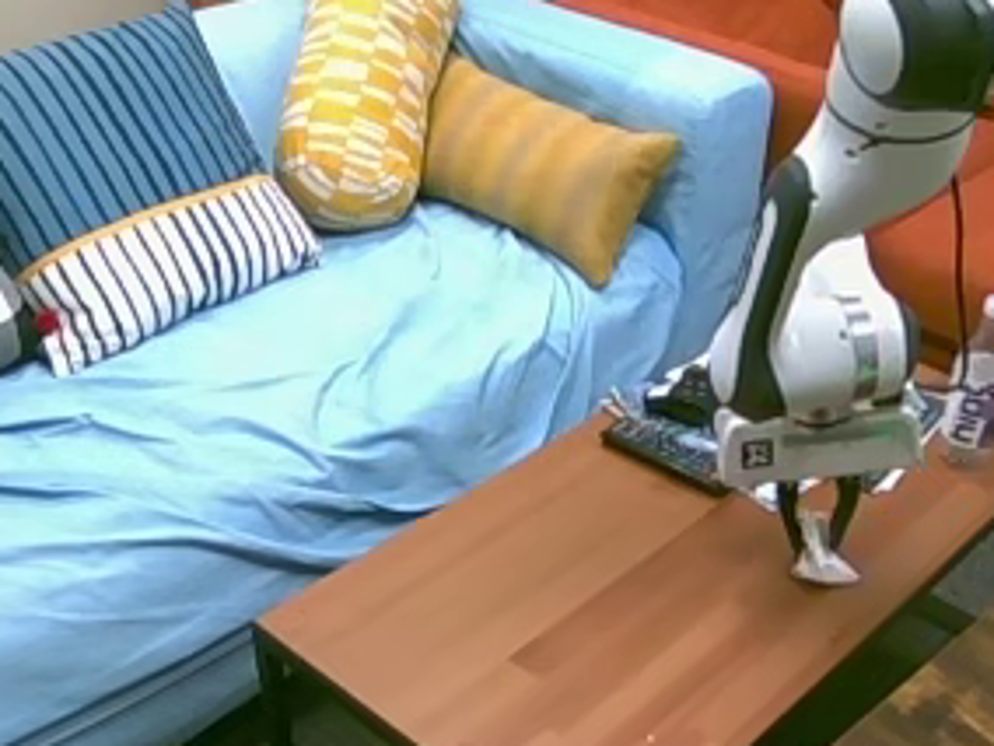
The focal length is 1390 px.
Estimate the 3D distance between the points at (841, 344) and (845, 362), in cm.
1.5
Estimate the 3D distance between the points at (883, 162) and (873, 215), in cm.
4.6
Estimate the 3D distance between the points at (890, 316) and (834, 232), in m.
0.151
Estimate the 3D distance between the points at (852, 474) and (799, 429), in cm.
8.4
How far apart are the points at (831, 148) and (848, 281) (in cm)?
19.0
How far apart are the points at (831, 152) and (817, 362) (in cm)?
19.3
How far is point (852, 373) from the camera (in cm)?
117.0
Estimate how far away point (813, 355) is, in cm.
116.0
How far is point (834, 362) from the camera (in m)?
1.163
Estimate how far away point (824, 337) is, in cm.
116.5
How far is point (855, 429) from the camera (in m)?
1.339
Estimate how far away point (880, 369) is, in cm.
117.6
